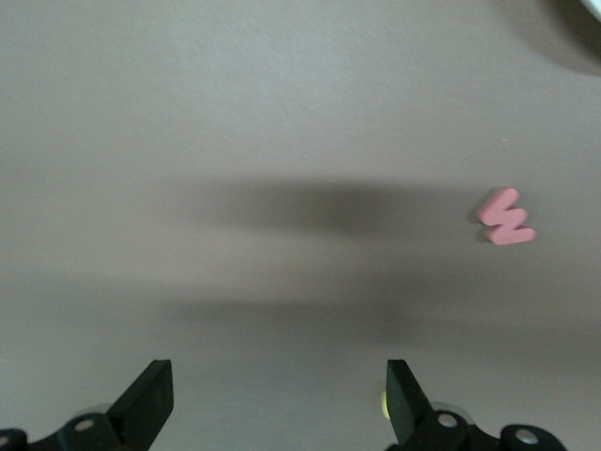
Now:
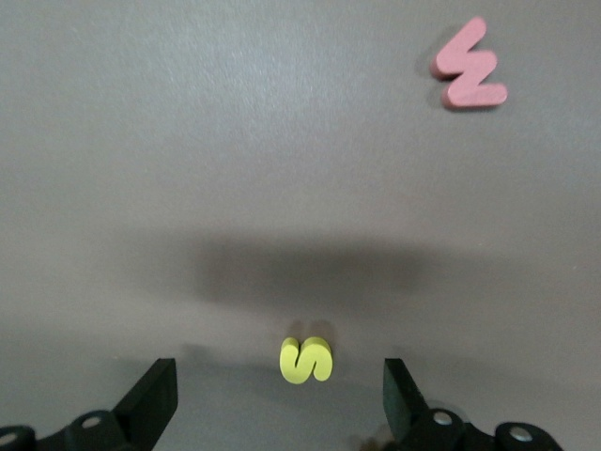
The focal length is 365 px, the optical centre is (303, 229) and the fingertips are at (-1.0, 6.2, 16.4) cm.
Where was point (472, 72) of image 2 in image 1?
[509, 223]
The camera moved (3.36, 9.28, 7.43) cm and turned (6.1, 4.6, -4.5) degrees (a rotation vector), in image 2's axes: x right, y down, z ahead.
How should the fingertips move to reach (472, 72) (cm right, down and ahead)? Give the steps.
In image 1: (509, 223)
Lens distortion: small
With the camera's turn undone = (509, 223) rotated by (-6.1, -4.6, 4.5) degrees = (471, 276)
Parallax in y = 276 - 72 = 204 px
Pixels from centre = 276 - 229 = 47 px
Depth = (focal length · move down - pixels from centre · move ahead) / parallax = (365 · 9.28 - 47 · 7.43) / 204 = (3387.2 - 349.21) / 204 = 3037.99 / 204 = 14.9 cm
Right of the camera = (x - centre x) · depth / focal length = (472 - 303) · 14.9 / 365 = 6.9 cm
Down from the camera = (y - centre y) · depth / focal length = (72 - 229) · 14.9 / 365 = -6.4 cm
Offset = (right, down, depth) - fingertips = (6.9, -6.4, 14.9) - (-1.0, 6.2, 16.4) = (7.9, -12.6, -1.5) cm
Between the fingers? no
